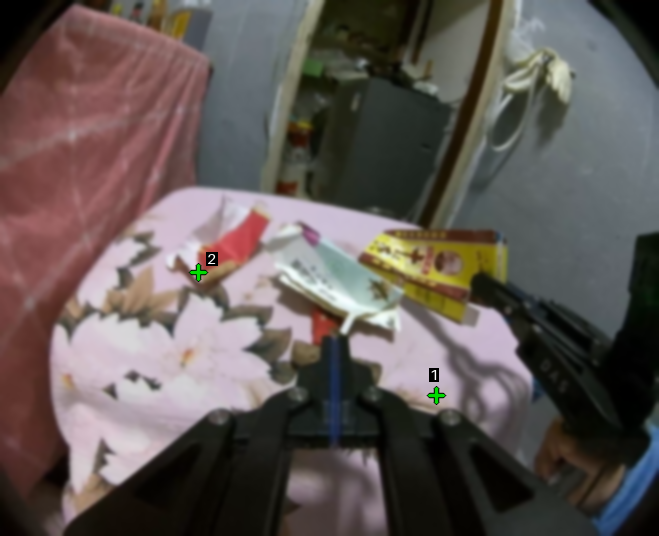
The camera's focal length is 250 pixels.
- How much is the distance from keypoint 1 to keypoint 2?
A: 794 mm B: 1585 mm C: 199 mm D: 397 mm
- C: 199 mm
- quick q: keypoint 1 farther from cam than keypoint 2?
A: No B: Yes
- A: No
